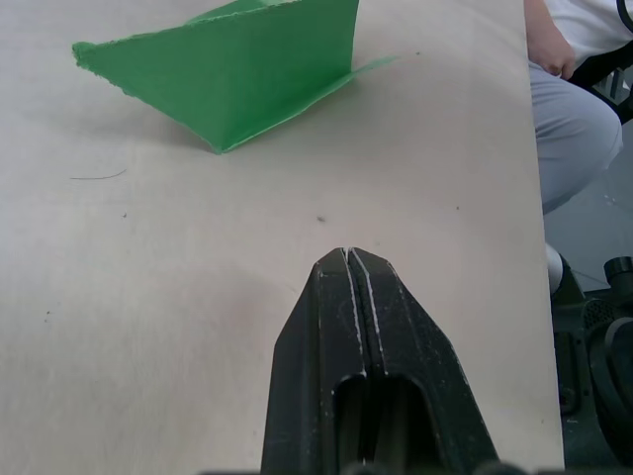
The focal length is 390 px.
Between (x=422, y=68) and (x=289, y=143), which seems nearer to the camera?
(x=289, y=143)

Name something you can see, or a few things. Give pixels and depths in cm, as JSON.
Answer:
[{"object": "wedge", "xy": [237, 74], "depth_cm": 15.2}]

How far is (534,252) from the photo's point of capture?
0.194 m

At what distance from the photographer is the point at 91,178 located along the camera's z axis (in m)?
0.141

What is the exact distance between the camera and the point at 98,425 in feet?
0.340

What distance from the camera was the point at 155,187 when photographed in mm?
147

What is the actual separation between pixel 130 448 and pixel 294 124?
0.471ft

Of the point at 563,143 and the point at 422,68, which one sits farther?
the point at 563,143

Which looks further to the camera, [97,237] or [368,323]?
[97,237]

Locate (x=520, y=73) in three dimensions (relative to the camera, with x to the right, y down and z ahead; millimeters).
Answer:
(160, -128, 303)

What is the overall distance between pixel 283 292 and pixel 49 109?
0.119 meters

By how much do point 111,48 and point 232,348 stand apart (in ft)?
0.323

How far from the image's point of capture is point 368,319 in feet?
0.215

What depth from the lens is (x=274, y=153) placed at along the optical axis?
0.173m

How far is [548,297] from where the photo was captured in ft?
0.588

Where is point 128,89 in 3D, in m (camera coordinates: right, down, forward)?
(-0.063, -0.050, 0.130)

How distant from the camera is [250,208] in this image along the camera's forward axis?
0.154m

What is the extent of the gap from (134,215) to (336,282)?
95 mm
